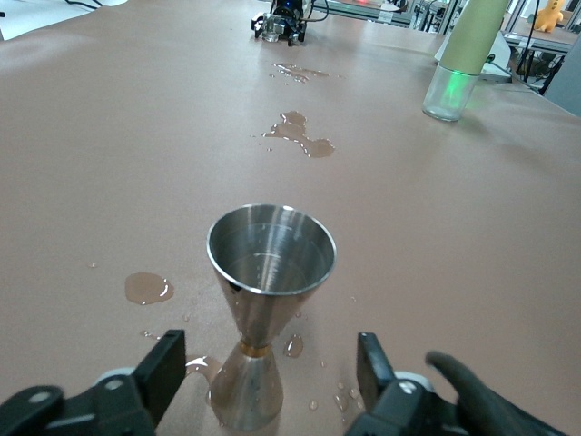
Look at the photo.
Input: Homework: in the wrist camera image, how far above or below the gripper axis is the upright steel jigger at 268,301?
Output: Go 3.9 centimeters up.
